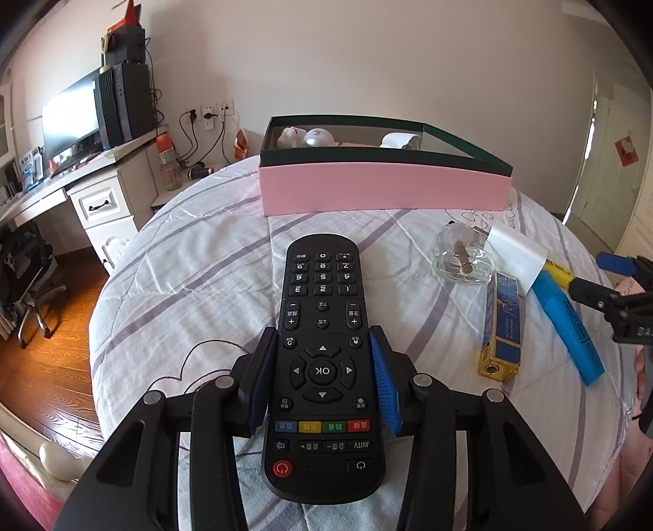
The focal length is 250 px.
Question: Going by depth from the camera, is the remote at (323, 327) the nearer one relative to the bed at (204, 262)?
[A] Yes
[B] No
Answer: [A] Yes

Question: At what distance from the camera does the surface at (201, 379) appear?
[A] 16.5 inches
[B] 3.9 inches
[C] 1.9 inches
[D] 8.1 inches
Answer: [B] 3.9 inches

Question: i need the depth for the surface at (239, 391)
[A] 2.8 inches
[B] 5.5 inches
[C] 10.8 inches
Answer: [A] 2.8 inches

Question: State how much farther from the camera the surface at (150, 247) is than the surface at (530, 254).
[A] 1.9 inches
[B] 0.5 inches
[C] 0.8 inches
[D] 1.2 inches
Answer: [A] 1.9 inches

Question: What's the depth to the surface at (408, 253)?
[A] 6.9 inches
[B] 0.9 inches
[C] 3.5 inches
[D] 1.8 inches
Answer: [A] 6.9 inches

